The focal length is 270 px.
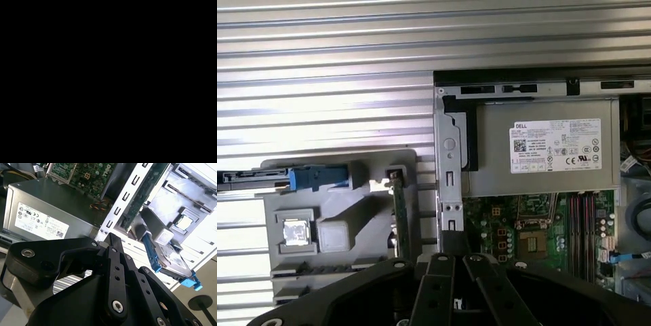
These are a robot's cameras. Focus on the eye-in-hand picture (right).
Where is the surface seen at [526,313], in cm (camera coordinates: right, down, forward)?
(2.7, 4.3, 7.8)

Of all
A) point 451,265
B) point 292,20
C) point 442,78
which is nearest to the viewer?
point 451,265

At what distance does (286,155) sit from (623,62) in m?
0.49

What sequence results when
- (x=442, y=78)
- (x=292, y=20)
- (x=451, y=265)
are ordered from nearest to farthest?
1. (x=451, y=265)
2. (x=442, y=78)
3. (x=292, y=20)

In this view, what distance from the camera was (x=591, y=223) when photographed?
0.36 meters

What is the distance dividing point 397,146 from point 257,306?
1.015ft

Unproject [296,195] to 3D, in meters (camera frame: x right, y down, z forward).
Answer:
(-0.191, 0.040, 0.369)

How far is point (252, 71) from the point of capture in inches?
14.55

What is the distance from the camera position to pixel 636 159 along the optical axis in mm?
334

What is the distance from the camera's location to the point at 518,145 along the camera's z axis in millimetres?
223

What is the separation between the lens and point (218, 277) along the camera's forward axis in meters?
0.38

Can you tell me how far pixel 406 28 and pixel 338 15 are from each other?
0.310 ft

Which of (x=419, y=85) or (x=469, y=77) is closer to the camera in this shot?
(x=469, y=77)

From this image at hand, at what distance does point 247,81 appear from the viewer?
1.215 feet

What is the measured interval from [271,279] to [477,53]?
1.350 ft

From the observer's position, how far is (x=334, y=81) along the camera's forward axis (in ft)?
1.22

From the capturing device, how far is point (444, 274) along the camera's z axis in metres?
0.10

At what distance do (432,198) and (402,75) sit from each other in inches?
6.94

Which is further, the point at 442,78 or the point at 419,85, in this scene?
the point at 419,85

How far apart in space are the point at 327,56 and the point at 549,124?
12.15 inches

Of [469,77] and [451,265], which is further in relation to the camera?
[469,77]

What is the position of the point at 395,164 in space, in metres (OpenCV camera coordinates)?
(-0.055, -0.003, 0.372)

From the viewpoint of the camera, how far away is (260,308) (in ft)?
1.27
